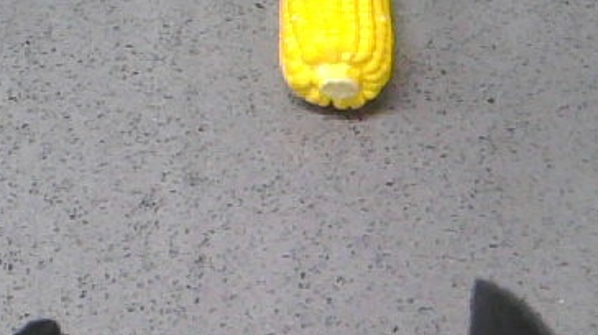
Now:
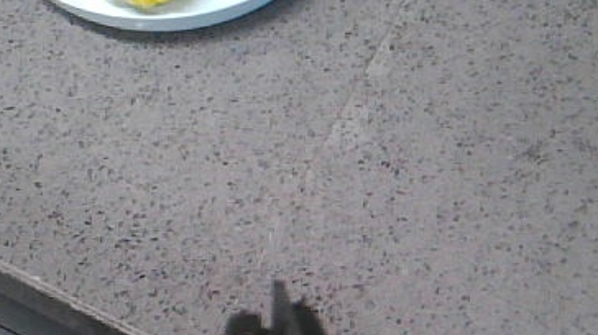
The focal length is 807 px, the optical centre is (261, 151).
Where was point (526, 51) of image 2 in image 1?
[122, 103]
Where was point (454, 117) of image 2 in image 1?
[62, 190]
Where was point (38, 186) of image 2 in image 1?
out of view
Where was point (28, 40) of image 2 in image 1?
out of view
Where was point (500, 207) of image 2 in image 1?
[125, 267]
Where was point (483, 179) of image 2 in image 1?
[103, 244]
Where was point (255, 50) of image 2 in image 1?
out of view
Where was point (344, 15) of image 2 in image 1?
out of view
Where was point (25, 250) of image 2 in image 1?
out of view
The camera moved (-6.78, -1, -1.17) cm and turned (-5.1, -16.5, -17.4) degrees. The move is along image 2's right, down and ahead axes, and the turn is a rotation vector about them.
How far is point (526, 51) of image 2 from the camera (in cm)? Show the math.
Same point in image 1: (122, 103)
Lens distortion: small
Without the rotation = (122, 103) rotated by (5.1, 16.5, 17.4) degrees = (384, 27)
Shift in x = 384 − 526 = -142 px
Pixels from centre = 384 − 261 = 123 px
Depth = (focal length × move right − pixels from centre × move ahead) / shift = (807 × (-6.78) − 123 × (-1.17)) / (-142) = (-5471.46 − (-143.91)) / (-142) = -5327.55 / (-142) = 37.5 cm
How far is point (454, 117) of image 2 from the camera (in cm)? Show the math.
Same point in image 1: (62, 190)
Lens distortion: small
Without the rotation = (62, 190) rotated by (5.1, 16.5, 17.4) degrees = (303, 94)
Shift in x = 303 − 454 = -151 px
Pixels from centre = 303 − 261 = 42 px
Depth = (focal length × move right − pixels from centre × move ahead) / shift = (807 × (-6.78) − 42 × (-1.17)) / (-151) = (-5471.46 − (-49.14)) / (-151) = -5422.32 / (-151) = 35.9 cm
